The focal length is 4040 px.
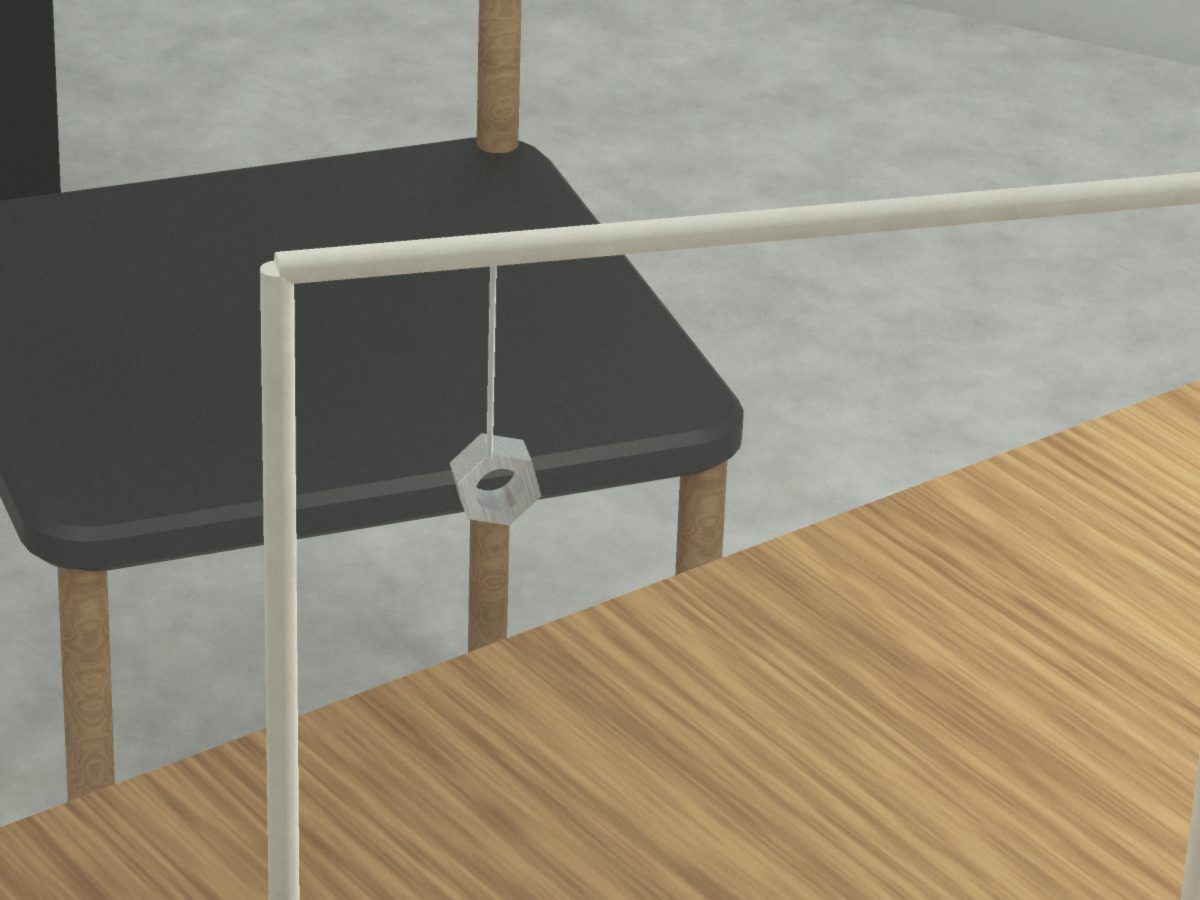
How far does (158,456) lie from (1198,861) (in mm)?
984

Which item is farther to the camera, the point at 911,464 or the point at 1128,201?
the point at 911,464

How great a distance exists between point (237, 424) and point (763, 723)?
68.2 centimetres

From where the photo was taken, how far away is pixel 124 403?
2388 mm

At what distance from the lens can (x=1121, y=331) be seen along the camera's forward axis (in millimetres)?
3463

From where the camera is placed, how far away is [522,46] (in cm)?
392.4

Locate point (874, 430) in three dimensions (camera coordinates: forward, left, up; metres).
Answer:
(3.305, -0.225, 0.016)

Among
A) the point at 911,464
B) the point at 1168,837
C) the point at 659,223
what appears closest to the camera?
the point at 659,223

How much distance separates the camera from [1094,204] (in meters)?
1.330

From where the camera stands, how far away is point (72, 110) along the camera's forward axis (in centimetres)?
377.1

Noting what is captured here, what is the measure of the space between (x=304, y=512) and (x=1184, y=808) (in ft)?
2.389

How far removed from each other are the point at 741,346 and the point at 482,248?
2142 mm

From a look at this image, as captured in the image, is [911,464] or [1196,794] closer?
[1196,794]

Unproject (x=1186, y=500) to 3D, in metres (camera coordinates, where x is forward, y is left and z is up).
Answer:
(1.940, -0.282, -0.024)

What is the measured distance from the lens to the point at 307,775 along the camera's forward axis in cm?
172.1

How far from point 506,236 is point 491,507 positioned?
0.103 m

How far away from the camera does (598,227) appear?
1.294 meters

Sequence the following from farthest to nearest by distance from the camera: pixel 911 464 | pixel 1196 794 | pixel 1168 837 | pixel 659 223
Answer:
pixel 911 464
pixel 1168 837
pixel 1196 794
pixel 659 223

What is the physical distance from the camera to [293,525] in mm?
1320

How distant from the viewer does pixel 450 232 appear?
2.589m

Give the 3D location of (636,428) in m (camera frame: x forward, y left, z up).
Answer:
(2.381, -0.022, 0.013)

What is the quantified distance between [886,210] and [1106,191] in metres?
0.076
